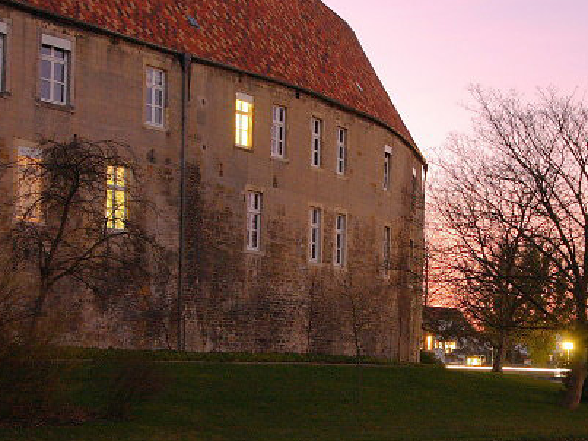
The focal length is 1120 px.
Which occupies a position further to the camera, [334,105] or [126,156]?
[334,105]

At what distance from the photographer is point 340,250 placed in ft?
129

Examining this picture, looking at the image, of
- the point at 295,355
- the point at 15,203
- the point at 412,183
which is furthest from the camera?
the point at 412,183

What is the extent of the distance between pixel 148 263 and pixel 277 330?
557cm

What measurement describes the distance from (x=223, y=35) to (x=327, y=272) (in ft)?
28.0

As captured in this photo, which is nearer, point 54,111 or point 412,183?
point 54,111

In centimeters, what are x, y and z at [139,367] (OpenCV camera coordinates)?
(-304, 291, 2237)

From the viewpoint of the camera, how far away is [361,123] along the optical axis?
136 feet

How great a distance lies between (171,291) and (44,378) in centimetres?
1191

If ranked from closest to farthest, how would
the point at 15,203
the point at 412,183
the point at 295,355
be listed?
the point at 15,203
the point at 295,355
the point at 412,183

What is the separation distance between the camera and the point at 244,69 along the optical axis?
35.5 m

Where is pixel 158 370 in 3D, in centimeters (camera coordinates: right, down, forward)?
(-276, 307, 2310)

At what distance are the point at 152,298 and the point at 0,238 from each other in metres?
4.75

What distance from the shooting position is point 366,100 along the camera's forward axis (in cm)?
4259

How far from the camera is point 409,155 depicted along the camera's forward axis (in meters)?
47.1

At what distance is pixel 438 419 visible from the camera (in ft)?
90.3

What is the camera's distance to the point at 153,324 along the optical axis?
104ft

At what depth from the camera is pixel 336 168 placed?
39654 mm

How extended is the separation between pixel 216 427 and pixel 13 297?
4577 millimetres

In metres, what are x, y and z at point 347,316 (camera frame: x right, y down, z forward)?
(1.89, 3.33, 38.88)

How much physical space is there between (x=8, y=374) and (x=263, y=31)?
821 inches

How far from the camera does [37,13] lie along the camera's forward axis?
3024cm

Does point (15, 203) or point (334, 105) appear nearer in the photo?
point (15, 203)
